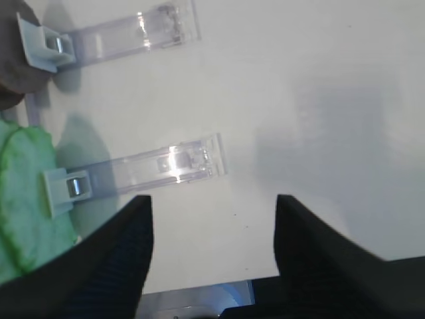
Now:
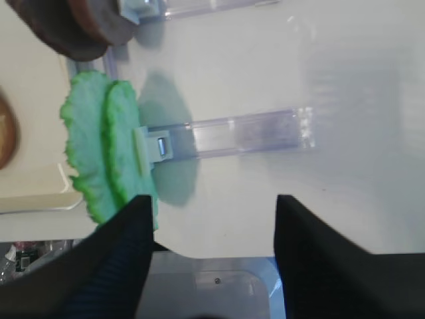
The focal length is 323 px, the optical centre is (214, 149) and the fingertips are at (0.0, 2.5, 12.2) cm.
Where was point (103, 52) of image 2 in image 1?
[18, 101]
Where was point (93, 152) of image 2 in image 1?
out of view
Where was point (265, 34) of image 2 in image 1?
[174, 73]
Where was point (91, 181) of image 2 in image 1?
out of view
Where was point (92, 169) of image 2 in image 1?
out of view
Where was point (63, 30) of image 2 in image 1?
out of view
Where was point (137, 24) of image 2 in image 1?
[54, 72]
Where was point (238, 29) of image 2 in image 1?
[149, 71]
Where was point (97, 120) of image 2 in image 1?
out of view
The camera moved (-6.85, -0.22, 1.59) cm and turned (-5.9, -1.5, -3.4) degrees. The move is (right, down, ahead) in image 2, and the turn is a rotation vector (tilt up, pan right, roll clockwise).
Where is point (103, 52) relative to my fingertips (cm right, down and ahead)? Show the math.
Match in image 1: (18, 101)
Lens distortion: small
Corrected for the turn = (18, 101) rotated by (5.9, 1.5, 3.4) degrees = (29, 56)
Disparity in x = 29 - 103 = -74 px
Pixels from centre = 29 - 214 = -185 px
Depth = (focal length * move right - pixels from centre * move ahead) / disparity = (323 * (-6.85) - (-185) * 1.59) / (-74) = (-2212.55 - (-294.15)) / (-74) = -1918.4 / (-74) = 25.9 cm
Right of the camera = (x - centre x) * depth / focal length = (103 - 214) * 25.9 / 323 = -8.9 cm
Down from the camera = (y - centre y) * depth / focal length = (52 - 149) * 25.9 / 323 = -7.8 cm
From the fingertips = (right, down, depth) - fingertips = (-8.9, -7.8, 25.9) - (0.0, 2.5, 12.2) = (-8.9, -10.3, 13.7) cm
Is that point where the fingertips would close? no
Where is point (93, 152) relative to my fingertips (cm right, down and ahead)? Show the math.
Match in image 1: out of view, so can't triangulate
Estimated depth: about 18.5 cm
Right of the camera = (x - centre x) * depth / focal length = (93 - 214) * 18.5 / 323 = -6.9 cm
Down from the camera = (y - centre y) * depth / focal length = (152 - 149) * 18.5 / 323 = 0.2 cm
From the fingertips = (right, down, depth) - fingertips = (-6.9, 0.2, 18.5) - (0.0, 2.5, 12.2) = (-6.9, -2.3, 6.3) cm
Is that point where the fingertips would close? no
